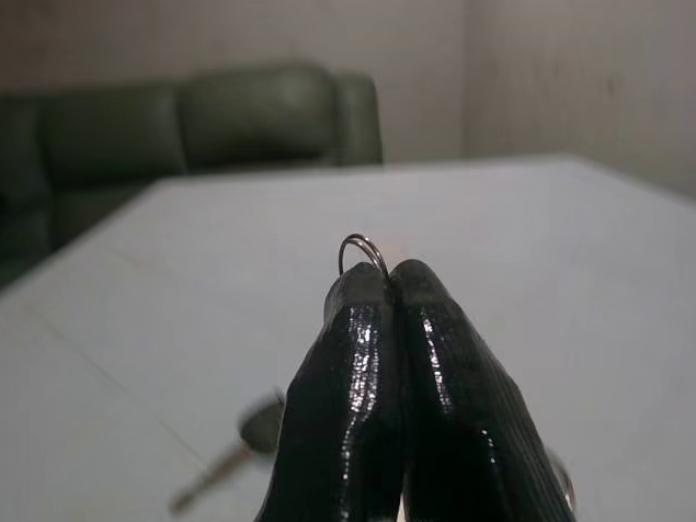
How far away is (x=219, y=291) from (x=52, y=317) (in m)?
0.141

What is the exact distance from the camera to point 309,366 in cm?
6.6

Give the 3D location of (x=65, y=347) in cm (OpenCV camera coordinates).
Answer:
(-21.5, 6.6, 33.8)

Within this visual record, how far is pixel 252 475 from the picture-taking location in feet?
0.717

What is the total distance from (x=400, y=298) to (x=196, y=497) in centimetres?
18.4

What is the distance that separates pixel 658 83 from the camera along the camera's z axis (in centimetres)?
80.1

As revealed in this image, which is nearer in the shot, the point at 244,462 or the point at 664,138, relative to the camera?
the point at 244,462

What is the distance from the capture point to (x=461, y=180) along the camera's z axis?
83.1cm

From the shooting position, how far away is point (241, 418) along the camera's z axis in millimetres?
253

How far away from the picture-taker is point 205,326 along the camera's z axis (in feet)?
1.149

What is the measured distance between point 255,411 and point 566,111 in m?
1.021

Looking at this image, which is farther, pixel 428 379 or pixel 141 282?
pixel 141 282

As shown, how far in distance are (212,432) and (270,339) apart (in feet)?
0.298

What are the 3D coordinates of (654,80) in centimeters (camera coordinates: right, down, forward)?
(55.8, -32.8, 80.5)

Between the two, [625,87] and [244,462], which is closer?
[244,462]

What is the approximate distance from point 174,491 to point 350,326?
0.639ft

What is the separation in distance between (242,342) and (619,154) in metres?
0.862

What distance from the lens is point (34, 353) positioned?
333mm

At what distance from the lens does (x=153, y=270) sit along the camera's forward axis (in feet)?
1.504

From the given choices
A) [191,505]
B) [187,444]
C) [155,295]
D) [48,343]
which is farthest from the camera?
[155,295]

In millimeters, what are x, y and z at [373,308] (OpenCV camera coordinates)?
(4, 8, 73)

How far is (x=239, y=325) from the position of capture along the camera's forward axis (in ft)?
1.142

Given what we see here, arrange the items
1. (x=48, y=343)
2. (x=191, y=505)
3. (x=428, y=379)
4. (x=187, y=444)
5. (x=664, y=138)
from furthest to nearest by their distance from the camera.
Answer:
(x=664, y=138) → (x=48, y=343) → (x=187, y=444) → (x=191, y=505) → (x=428, y=379)
